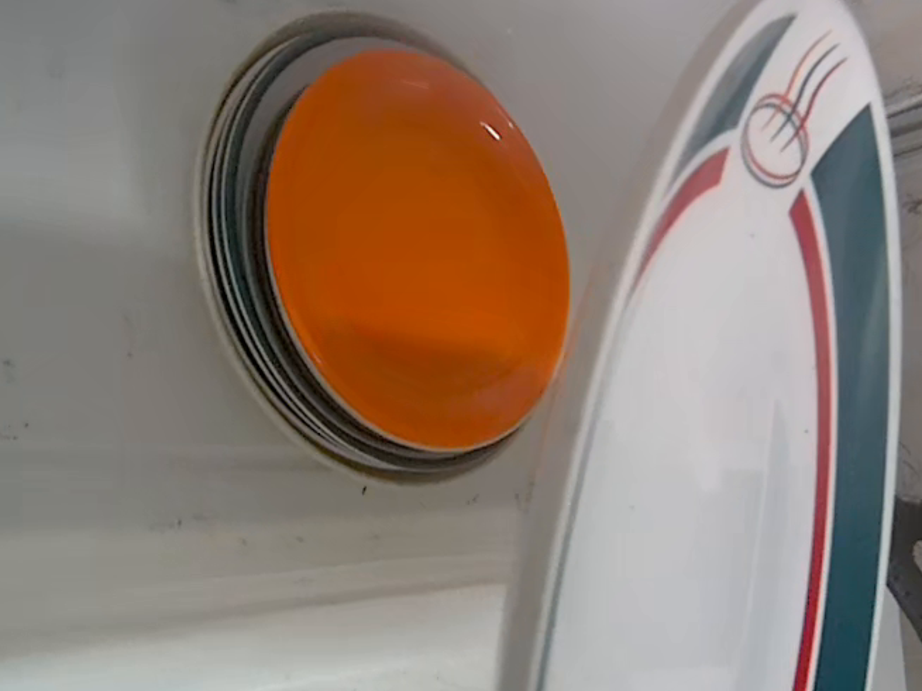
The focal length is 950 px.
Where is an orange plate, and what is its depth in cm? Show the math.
Pixel: (410, 205)
Edge pixels: (347, 58), (485, 443)
Span in pixels = sqrt((485 - 347)**2 + (443 - 58)**2) = 409 px
Real span ~ 15.3 cm
Depth = focal length * real span / span in pixels = 950 * 15.3 / 409 = 35.5 cm
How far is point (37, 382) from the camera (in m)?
0.319
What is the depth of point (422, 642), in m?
0.411
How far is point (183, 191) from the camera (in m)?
0.370
